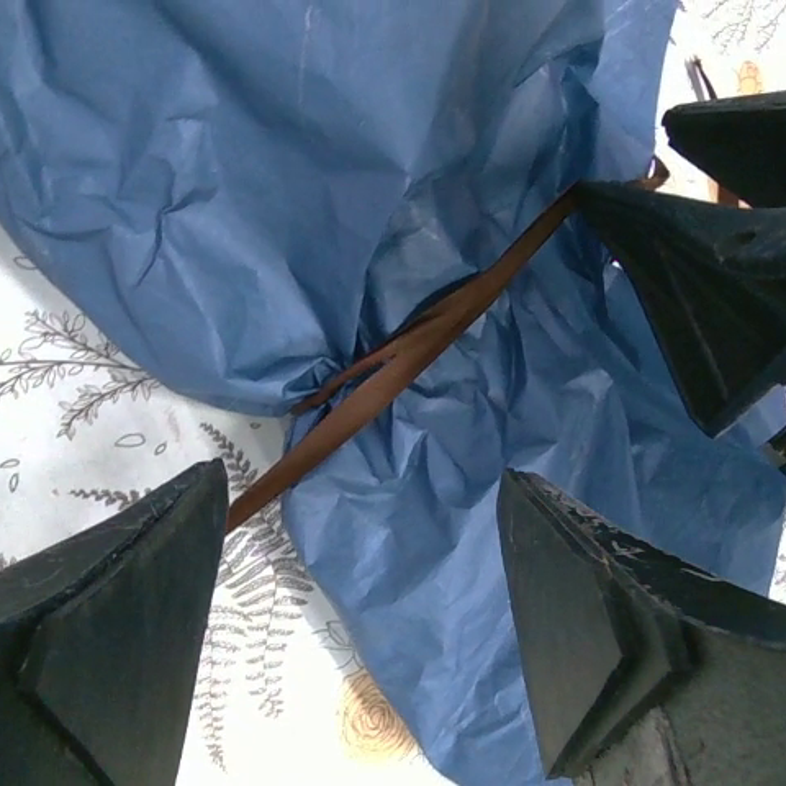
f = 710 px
Compared with the brown ribbon seen at column 420, row 343, is the crinkled blue paper seen at column 256, row 164 on the right or the left in the picture?
left
In the camera image, is the brown ribbon seen at column 420, row 343 up or down from the crinkled blue paper seen at column 256, row 164?
down
Is the gripper's fingertip position past the crinkled blue paper seen at column 256, row 164 after moving 10cm forward? Return a boolean.
true
